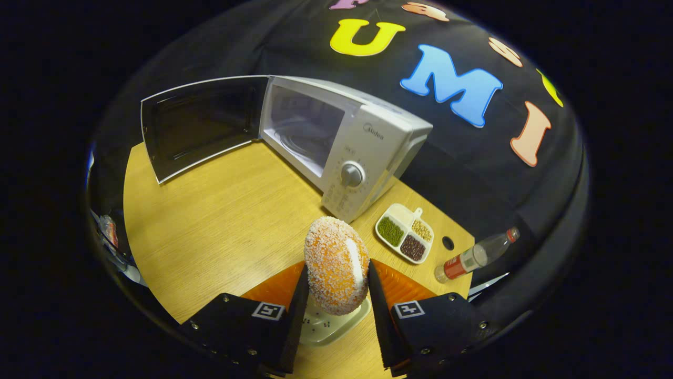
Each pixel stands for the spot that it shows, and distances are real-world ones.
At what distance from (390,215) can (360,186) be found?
0.174m

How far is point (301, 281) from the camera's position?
0.102 m

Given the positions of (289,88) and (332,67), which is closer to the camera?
(289,88)

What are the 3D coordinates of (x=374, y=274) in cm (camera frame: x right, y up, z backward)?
(2.9, -7.1, -11.3)

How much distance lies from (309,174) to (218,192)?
0.684 feet

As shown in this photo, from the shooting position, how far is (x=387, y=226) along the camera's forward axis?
1.174 ft

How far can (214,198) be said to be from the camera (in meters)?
0.272

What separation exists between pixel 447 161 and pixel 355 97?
0.444 meters

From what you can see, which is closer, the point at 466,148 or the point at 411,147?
the point at 411,147

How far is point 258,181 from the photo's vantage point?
344mm

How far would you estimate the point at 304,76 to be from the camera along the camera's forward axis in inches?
22.98

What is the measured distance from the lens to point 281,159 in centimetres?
42.0

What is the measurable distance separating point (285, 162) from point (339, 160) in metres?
0.207

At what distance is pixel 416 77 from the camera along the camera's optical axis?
38.9cm

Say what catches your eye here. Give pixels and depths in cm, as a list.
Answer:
- bun (336, 265): 11.7 cm

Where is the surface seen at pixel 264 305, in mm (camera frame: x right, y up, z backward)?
(-38, -67, -62)

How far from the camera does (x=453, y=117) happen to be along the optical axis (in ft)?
1.313
